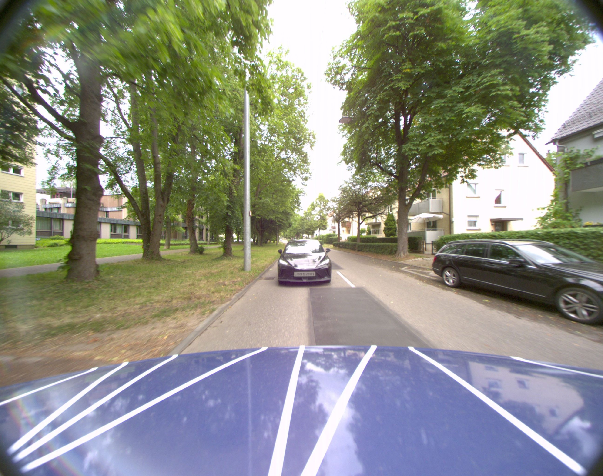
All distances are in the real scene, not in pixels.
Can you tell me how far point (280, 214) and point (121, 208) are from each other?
21.5m

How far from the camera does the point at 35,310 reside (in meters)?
4.57

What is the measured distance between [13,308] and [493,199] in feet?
91.3

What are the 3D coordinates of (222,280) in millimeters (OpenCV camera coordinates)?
(-2816, 1407, 7417)

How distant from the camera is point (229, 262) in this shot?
43.8ft

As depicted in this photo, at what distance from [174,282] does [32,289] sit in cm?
376

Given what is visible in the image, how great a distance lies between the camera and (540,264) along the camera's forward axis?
542 centimetres

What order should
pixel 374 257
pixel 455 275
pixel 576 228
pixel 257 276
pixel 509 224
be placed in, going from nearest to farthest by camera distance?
pixel 455 275, pixel 257 276, pixel 576 228, pixel 374 257, pixel 509 224

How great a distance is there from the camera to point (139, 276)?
28.2 feet

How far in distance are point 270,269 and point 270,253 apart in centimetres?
929

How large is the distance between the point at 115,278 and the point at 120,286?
84.3 inches

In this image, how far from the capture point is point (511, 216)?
19.1 m

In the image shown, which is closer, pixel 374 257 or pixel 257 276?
pixel 257 276

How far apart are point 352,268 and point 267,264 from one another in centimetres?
477

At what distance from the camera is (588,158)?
10405 millimetres

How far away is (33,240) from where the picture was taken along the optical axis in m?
21.6

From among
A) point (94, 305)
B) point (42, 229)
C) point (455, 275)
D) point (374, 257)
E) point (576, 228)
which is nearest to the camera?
point (94, 305)

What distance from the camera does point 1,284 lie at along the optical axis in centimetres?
677

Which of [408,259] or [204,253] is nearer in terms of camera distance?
[408,259]

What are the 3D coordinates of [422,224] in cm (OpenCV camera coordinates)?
(1291, -174, 2285)

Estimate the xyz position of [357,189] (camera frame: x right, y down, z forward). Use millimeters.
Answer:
(5102, -4770, 19690)

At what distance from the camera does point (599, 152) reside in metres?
10.0

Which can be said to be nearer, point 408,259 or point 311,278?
point 311,278
